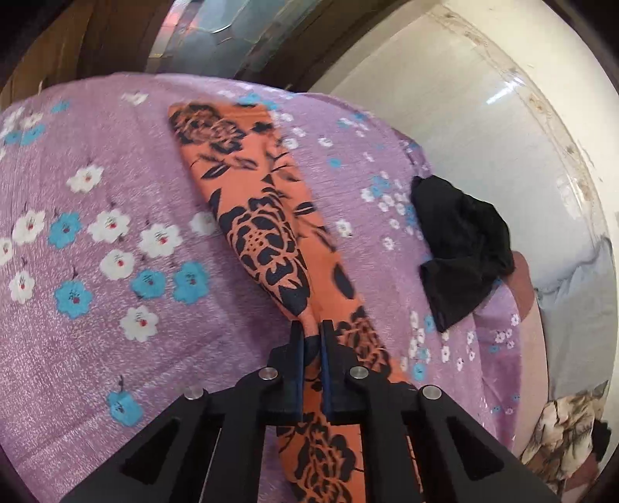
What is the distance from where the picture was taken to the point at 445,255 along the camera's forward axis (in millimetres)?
340

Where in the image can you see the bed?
(97,341)

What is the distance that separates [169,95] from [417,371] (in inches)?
17.33

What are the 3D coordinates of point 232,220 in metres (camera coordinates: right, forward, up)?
(-0.050, 0.150, 0.030)

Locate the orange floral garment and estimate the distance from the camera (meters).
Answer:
[255,232], 0.146 meters

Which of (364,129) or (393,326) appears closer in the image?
(393,326)

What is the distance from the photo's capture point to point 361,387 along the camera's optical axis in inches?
2.69

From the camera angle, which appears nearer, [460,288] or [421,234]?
[460,288]

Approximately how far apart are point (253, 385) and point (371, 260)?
227 millimetres

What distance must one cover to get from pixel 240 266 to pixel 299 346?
90mm

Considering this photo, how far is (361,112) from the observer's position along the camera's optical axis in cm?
45.5

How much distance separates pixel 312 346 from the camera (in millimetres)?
112

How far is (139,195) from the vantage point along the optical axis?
0.440ft

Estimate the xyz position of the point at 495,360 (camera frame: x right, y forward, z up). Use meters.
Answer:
(0.429, 0.389, -0.218)

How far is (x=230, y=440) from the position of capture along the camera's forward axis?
4.6 centimetres

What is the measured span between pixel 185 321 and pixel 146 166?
0.126 m

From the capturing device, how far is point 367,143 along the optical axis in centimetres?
40.3

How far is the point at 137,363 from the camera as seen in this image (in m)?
0.098

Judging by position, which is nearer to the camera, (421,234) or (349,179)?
(349,179)
